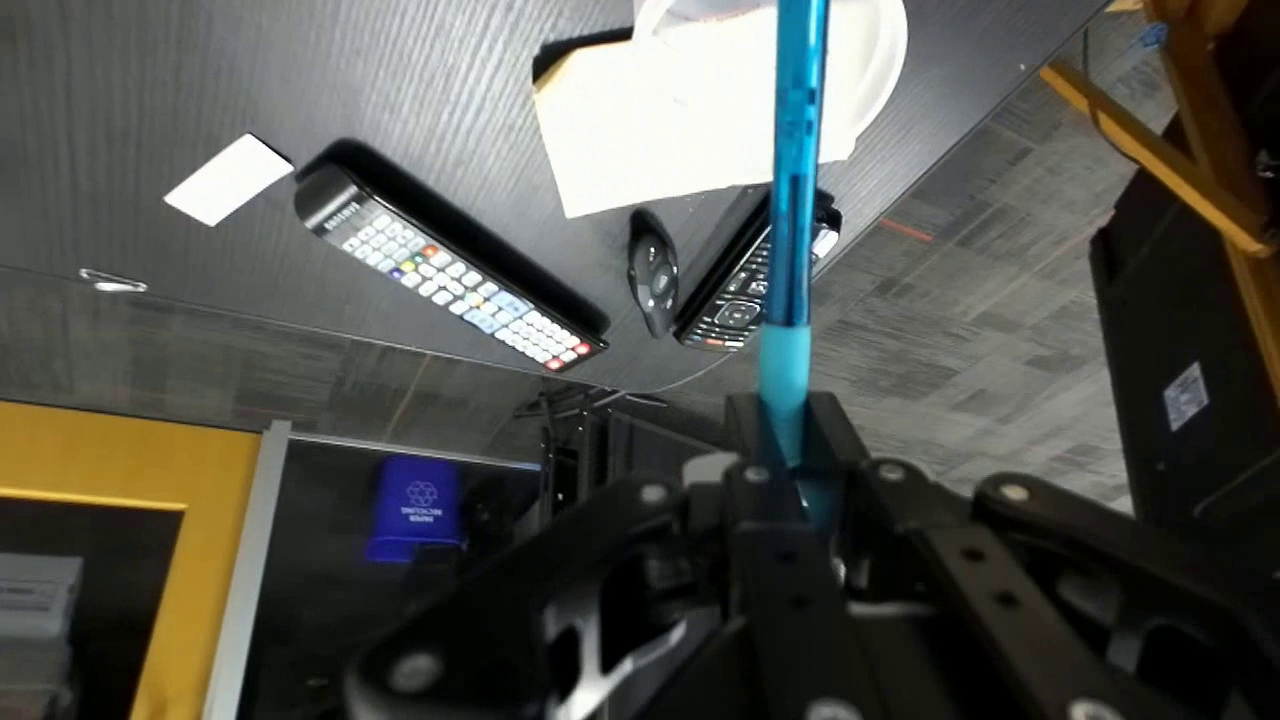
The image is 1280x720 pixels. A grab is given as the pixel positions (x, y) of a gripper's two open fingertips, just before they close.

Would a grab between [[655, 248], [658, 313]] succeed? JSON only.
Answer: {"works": false, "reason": "too_narrow"}

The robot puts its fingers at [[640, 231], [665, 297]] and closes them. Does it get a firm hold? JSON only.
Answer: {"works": false, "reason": "finger_hits_object"}

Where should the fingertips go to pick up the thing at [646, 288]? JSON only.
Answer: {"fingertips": [[616, 284], [691, 276]]}

